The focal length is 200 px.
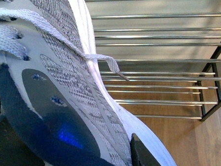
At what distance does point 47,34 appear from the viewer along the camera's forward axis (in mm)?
91

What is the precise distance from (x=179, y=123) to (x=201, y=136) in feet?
0.296

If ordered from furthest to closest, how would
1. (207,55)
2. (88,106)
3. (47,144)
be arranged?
(207,55) → (88,106) → (47,144)

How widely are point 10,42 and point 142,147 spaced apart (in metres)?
0.066

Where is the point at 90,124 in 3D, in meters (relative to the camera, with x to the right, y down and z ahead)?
(-0.008, 0.016, 0.073)

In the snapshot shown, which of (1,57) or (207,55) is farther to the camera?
(207,55)

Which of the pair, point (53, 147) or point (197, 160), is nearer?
point (53, 147)

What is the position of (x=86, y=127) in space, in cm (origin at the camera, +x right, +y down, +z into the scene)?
(-0.9, 1.6, 7.0)

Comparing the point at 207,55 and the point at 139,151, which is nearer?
the point at 139,151

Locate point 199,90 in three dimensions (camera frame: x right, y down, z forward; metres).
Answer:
(0.351, 0.032, 0.777)

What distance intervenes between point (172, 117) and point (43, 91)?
74.7cm

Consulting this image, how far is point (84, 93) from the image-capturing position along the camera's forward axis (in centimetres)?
8.6

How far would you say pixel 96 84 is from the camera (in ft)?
0.373

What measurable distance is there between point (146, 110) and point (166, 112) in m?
0.081

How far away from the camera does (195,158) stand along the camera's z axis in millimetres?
691

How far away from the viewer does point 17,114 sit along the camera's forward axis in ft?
0.198

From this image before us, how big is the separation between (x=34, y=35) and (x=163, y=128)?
73.3 centimetres

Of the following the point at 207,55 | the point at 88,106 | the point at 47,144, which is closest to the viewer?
the point at 47,144

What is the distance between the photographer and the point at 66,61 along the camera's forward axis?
3.56 inches

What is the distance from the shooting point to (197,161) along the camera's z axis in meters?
0.686

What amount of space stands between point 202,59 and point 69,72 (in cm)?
69.1

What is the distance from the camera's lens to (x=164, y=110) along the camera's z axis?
2.567 feet

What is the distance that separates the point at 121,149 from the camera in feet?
0.253
